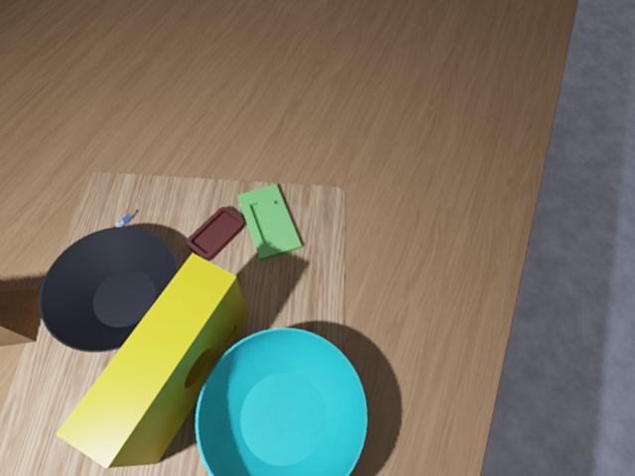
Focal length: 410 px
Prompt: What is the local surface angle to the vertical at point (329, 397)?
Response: 52°

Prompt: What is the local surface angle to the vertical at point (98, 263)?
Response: 41°

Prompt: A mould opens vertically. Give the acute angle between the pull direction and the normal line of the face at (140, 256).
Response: 49°

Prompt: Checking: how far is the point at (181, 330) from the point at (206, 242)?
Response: 22.2cm

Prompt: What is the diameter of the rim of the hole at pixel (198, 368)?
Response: 4.9cm

